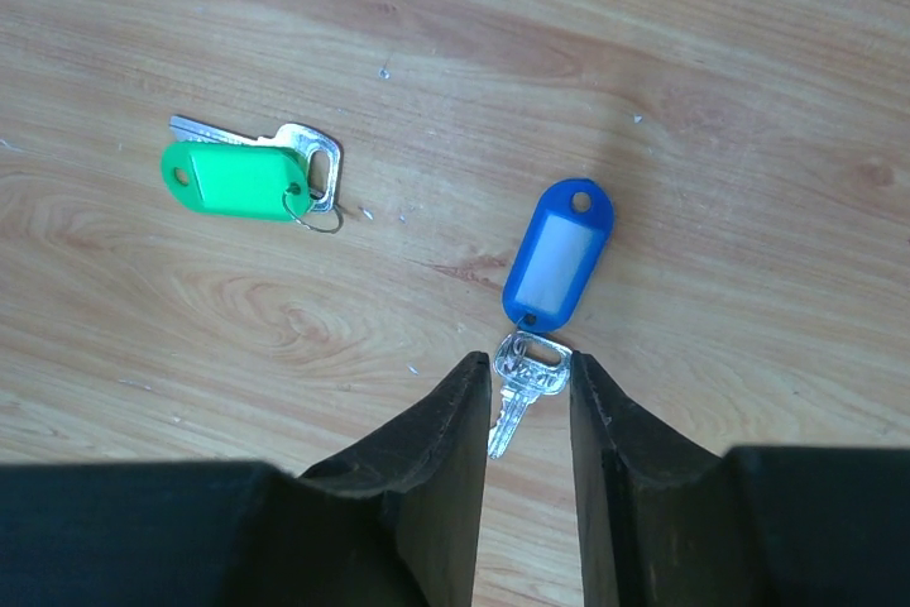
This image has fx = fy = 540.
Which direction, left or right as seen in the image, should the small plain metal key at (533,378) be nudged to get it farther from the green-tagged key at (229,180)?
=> right
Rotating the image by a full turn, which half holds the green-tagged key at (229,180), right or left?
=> left
